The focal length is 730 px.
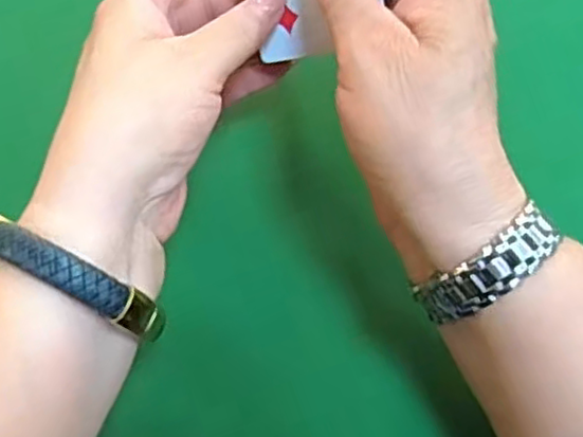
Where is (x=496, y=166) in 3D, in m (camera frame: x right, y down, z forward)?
(0.067, -0.018, 0.254)

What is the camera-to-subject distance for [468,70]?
0.249 m

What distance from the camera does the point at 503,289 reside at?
0.249 meters

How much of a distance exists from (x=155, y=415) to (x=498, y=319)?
15.3cm

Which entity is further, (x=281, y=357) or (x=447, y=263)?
(x=281, y=357)

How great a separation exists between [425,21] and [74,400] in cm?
17.5

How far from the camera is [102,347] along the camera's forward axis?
241 millimetres

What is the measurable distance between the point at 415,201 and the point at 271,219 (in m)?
0.108

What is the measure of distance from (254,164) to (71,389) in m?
0.150

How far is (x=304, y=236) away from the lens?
341mm

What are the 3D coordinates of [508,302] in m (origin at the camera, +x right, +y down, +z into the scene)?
(0.069, 0.027, 0.250)

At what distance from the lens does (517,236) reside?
24.9 cm

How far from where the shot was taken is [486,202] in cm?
24.8

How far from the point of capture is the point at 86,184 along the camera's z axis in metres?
0.234

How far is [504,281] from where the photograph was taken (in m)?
0.248

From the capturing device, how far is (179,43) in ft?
0.854

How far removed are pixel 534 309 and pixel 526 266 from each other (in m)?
0.014

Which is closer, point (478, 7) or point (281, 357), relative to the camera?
point (478, 7)

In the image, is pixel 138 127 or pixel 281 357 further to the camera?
pixel 281 357

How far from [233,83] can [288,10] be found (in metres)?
0.045

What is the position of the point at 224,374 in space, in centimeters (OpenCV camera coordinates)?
(-3.1, 6.9, 32.8)
